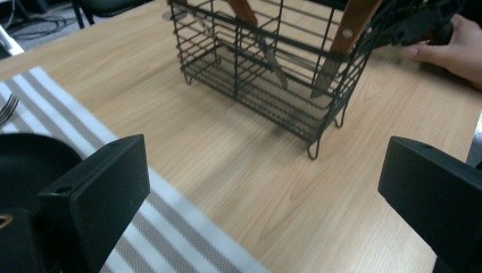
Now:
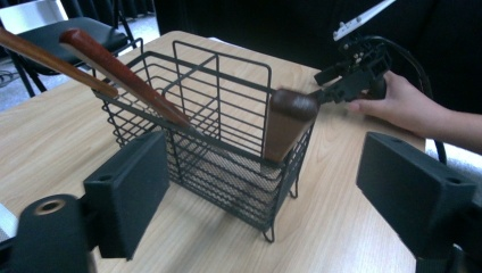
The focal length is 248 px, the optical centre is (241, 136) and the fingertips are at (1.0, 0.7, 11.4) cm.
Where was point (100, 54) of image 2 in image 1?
out of view
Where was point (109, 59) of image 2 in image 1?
out of view
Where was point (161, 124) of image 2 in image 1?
[231, 25]
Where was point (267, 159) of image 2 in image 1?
[333, 52]
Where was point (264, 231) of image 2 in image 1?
[308, 149]
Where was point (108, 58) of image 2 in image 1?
out of view
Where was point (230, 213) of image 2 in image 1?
[280, 127]
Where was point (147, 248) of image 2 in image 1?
[200, 150]
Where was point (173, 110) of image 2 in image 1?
[247, 6]
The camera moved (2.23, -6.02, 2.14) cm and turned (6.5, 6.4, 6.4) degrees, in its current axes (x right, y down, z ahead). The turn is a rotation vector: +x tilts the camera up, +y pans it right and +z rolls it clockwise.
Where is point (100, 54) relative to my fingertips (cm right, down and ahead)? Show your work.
Match in image 1: out of view, so can't triangulate
Estimated depth: about 13.0 cm
Right of the camera = (x - centre x) * depth / focal length = (100 - 241) * 13.0 / 248 = -7.4 cm
Down from the camera = (y - centre y) * depth / focal length = (54 - 136) * 13.0 / 248 = -4.3 cm
From the fingertips = (right, down, depth) - fingertips = (-7.4, -4.3, 13.0) - (1.0, 0.7, 11.4) = (-8.4, -5.0, 1.6) cm
Between the fingers? no
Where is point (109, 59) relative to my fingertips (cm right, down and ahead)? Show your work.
Match in image 1: out of view, so can't triangulate
Estimated depth: about 13.4 cm
Right of the camera = (x - centre x) * depth / focal length = (109 - 241) * 13.4 / 248 = -7.1 cm
Down from the camera = (y - centre y) * depth / focal length = (59 - 136) * 13.4 / 248 = -4.2 cm
From the fingertips = (right, down, depth) - fingertips = (-7.1, -4.2, 13.4) - (1.0, 0.7, 11.4) = (-8.1, -4.9, 2.0) cm
Between the fingers? no
